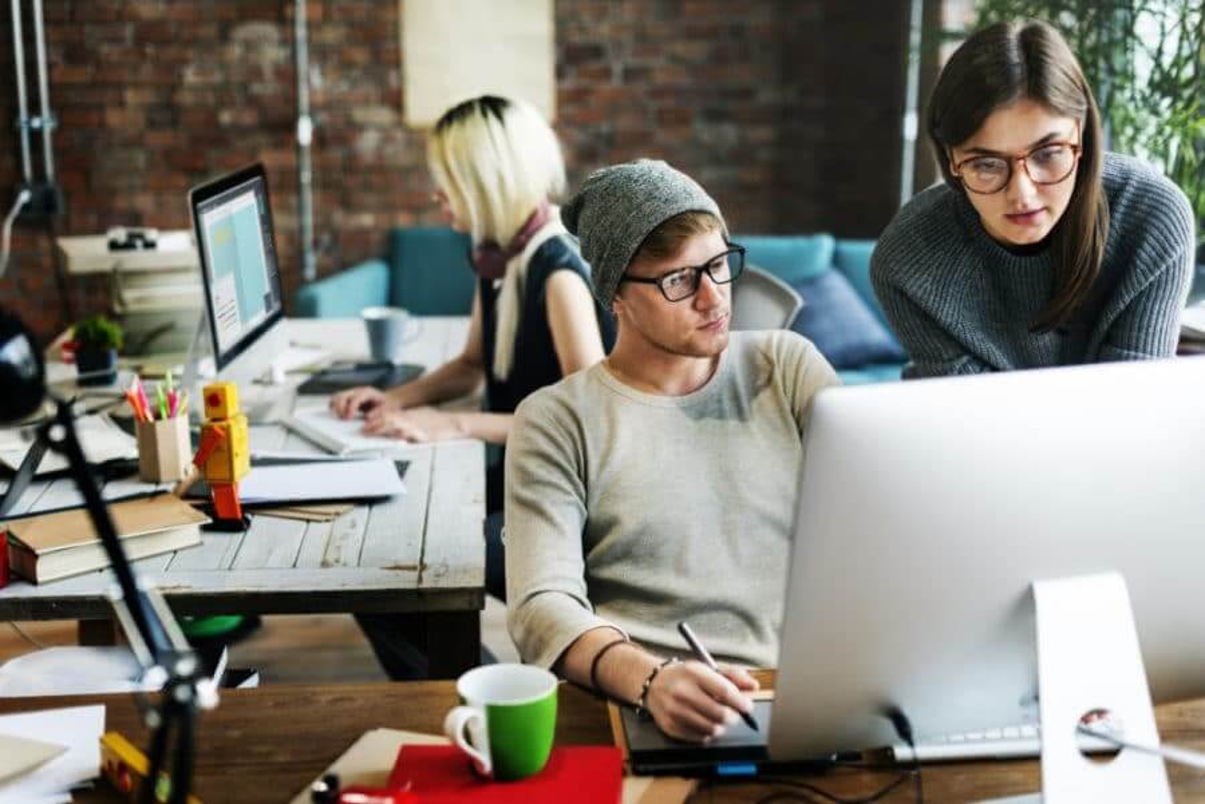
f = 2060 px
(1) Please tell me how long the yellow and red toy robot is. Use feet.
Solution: 0.6ft
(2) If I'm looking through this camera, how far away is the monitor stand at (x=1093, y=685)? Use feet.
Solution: 6.5ft
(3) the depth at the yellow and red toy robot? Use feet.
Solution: 9.4ft
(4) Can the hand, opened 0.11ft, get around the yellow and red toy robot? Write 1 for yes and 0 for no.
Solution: 0
